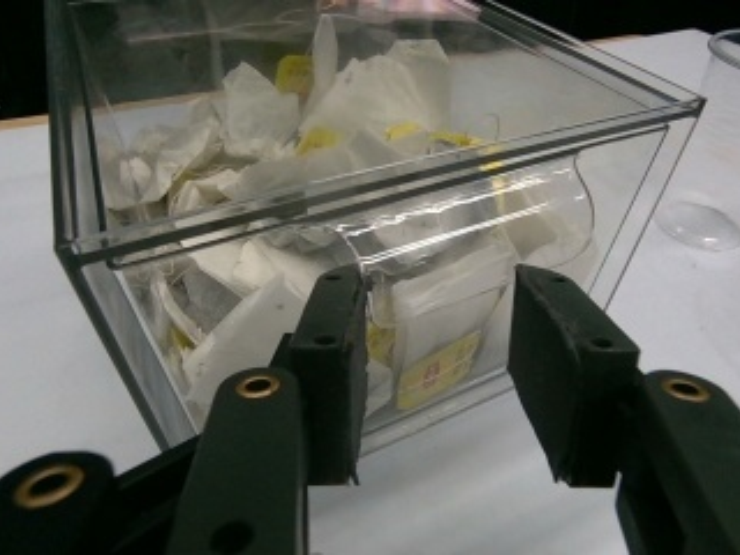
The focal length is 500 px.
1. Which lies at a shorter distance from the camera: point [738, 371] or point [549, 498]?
point [549, 498]
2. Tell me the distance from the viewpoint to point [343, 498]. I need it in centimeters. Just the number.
16.6
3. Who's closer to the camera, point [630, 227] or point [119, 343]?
point [119, 343]
